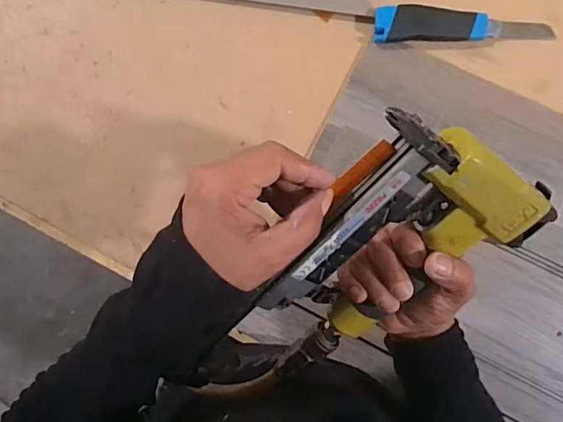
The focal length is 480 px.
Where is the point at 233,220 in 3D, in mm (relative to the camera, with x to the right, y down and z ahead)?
(-26, 5, 259)

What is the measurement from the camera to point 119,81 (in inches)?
22.02

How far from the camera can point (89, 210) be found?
53.6 cm

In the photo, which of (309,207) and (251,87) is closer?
(309,207)

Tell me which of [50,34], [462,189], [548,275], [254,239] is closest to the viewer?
[254,239]

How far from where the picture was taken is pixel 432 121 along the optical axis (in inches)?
21.13

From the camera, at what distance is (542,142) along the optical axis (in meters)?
0.540

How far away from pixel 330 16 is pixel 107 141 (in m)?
0.297

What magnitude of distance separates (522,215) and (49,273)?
134.9 centimetres

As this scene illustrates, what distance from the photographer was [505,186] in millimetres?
301

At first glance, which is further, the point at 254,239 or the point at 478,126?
the point at 478,126

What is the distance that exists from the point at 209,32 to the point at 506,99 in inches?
13.59

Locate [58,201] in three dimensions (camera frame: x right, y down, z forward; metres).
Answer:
(-0.258, -0.010, 0.539)

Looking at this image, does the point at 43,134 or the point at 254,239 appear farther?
the point at 43,134

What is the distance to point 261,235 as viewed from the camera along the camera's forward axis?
0.873 ft

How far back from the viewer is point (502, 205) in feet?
1.016

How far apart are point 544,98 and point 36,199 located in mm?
584

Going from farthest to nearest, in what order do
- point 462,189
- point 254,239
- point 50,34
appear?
point 50,34 → point 462,189 → point 254,239

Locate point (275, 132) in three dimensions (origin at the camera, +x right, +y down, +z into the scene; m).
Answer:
(-0.007, -0.089, 0.545)

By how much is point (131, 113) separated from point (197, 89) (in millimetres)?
83

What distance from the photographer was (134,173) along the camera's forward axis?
545 mm

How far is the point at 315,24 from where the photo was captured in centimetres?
55.7

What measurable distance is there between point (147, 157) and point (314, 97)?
0.670ft
